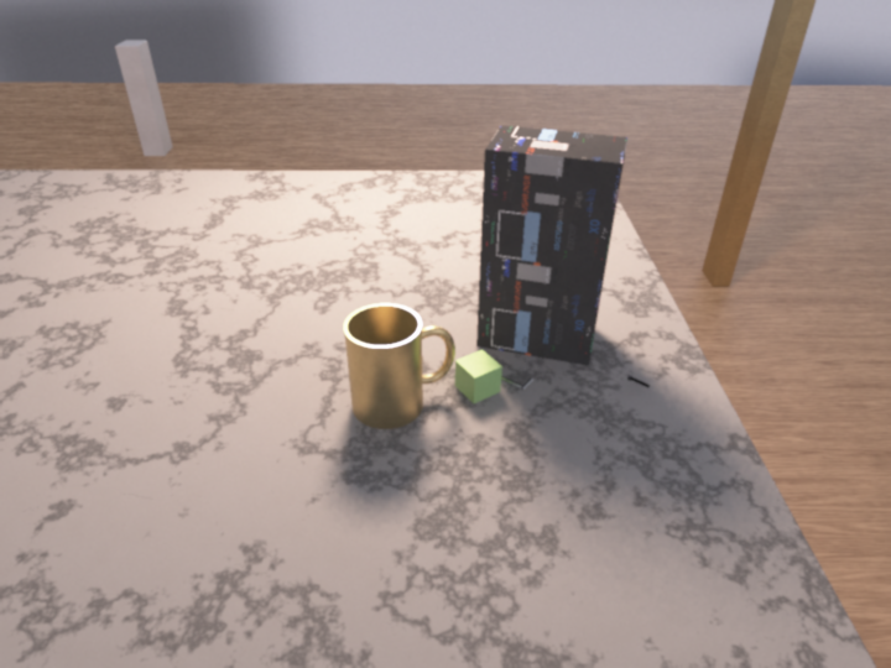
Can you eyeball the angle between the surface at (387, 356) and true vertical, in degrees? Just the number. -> 0
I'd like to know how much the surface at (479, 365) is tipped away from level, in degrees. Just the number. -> 0
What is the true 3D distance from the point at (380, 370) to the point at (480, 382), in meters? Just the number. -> 0.12
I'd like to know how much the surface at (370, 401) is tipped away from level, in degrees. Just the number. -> 90
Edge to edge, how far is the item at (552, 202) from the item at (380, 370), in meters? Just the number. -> 0.08
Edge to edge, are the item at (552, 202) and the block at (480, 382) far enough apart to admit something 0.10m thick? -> Nope.
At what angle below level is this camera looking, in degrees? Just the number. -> 35
